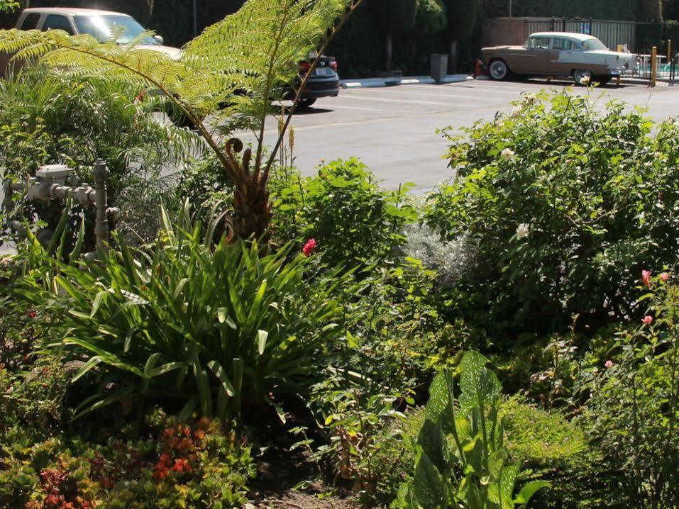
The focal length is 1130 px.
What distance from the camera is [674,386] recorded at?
154 inches

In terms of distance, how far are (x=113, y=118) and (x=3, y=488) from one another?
317 cm

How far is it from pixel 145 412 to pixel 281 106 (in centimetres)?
254

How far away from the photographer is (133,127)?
280 inches

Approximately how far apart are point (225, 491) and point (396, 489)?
0.65 metres

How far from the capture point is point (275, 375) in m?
4.95

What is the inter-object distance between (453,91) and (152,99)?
78.5 ft

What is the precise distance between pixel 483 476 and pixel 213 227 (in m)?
2.59

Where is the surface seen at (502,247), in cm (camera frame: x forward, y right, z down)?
(612, 89, -4)

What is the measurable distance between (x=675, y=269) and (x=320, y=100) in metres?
20.5

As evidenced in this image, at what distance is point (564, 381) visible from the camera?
5157 mm

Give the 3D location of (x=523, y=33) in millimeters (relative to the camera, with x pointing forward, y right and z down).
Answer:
(39510, 6484, -7807)

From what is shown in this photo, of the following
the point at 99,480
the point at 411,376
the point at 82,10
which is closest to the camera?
the point at 99,480

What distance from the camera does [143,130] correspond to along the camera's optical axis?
7.10 m

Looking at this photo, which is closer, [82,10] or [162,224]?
[162,224]

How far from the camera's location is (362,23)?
34.1 metres

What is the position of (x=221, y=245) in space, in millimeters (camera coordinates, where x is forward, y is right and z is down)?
(5125, -524, -41)

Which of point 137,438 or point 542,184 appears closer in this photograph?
point 137,438

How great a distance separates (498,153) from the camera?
6.56 meters

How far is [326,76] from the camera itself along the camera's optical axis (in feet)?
75.3

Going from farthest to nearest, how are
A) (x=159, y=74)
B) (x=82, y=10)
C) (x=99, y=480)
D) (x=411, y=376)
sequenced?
(x=82, y=10) → (x=159, y=74) → (x=411, y=376) → (x=99, y=480)

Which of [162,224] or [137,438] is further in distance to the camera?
[162,224]

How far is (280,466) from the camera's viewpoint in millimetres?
4855
